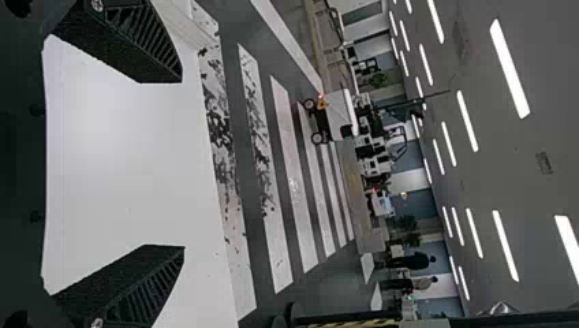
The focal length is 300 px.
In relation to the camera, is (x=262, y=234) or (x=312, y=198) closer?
(x=262, y=234)

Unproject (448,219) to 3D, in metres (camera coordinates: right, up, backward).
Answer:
(5.770, -2.118, -11.030)

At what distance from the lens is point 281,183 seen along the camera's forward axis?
9.986 ft

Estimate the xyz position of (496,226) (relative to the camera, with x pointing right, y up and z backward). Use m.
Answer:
(3.835, -1.205, -5.580)

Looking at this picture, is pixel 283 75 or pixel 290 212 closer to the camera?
pixel 290 212

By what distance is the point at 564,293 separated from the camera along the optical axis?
3.61m

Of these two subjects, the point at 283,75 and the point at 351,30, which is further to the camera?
the point at 351,30

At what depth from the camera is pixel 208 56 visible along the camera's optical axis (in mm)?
2221

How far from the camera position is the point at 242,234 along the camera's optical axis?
208.9 centimetres

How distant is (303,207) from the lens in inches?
139.58

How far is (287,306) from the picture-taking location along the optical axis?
2501 millimetres

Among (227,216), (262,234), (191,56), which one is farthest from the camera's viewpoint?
(262,234)

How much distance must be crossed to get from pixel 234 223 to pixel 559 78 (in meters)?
3.17

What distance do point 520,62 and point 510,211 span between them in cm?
257.7

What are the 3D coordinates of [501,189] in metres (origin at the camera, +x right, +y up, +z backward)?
(3.456, -0.443, -4.896)

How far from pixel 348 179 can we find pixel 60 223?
6908mm

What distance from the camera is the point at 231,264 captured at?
1886mm

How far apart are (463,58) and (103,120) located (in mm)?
6143

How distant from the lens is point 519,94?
11.404 ft

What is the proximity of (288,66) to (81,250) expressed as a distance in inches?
169.46

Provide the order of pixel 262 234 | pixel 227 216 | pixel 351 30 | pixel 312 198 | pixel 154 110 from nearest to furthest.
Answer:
pixel 154 110 → pixel 227 216 → pixel 262 234 → pixel 312 198 → pixel 351 30

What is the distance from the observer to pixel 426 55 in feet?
26.88

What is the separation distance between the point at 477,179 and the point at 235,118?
5.85 meters
